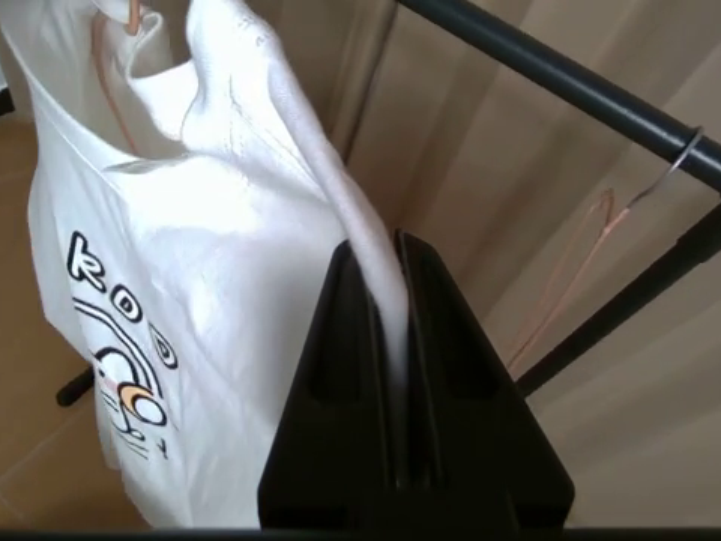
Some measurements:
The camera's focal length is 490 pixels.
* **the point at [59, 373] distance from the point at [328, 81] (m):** 0.98
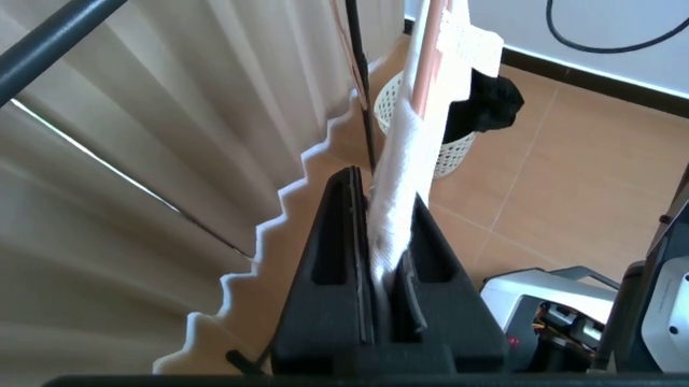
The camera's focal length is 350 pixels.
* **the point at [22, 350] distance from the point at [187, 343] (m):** 0.64
